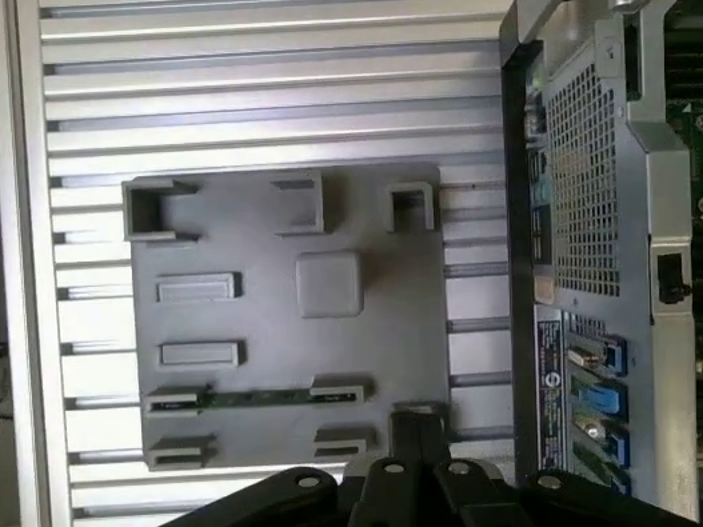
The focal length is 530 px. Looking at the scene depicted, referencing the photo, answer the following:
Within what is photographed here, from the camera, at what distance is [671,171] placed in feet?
0.648

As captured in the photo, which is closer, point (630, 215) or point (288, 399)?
point (630, 215)

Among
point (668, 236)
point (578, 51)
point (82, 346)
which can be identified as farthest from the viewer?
point (82, 346)

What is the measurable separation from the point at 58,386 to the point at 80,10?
0.272 m

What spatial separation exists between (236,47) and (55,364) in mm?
263

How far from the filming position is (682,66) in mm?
342

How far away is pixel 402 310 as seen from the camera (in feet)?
1.205

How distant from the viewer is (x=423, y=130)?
37.2 centimetres

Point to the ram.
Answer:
(256,396)

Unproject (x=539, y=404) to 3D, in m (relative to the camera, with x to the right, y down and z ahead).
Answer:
(0.129, 0.097, 0.352)

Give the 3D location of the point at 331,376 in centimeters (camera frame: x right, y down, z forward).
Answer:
(-1.4, 7.9, 36.8)

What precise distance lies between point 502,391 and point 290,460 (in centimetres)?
15.8

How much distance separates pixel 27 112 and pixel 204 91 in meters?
0.129

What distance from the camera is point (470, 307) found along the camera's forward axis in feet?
1.222

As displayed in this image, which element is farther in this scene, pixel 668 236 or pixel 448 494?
pixel 668 236

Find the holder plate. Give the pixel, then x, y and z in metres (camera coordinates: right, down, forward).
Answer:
(271, 228), at (-0.055, -0.024, 0.368)

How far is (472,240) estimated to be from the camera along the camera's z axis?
0.372m

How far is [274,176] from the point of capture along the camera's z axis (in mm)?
333

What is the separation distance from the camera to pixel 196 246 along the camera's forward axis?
1.218ft
